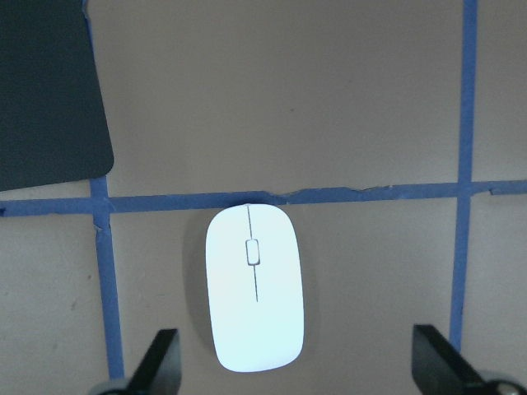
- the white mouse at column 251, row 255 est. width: 0.057 metres.
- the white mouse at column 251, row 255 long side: 0.110 metres.
